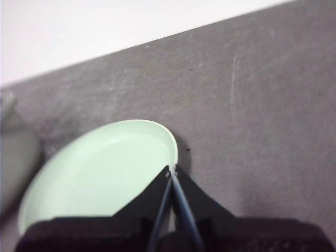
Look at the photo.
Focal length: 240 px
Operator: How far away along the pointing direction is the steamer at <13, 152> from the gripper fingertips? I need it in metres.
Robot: 0.164 metres.
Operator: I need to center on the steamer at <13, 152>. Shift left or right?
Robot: Left.
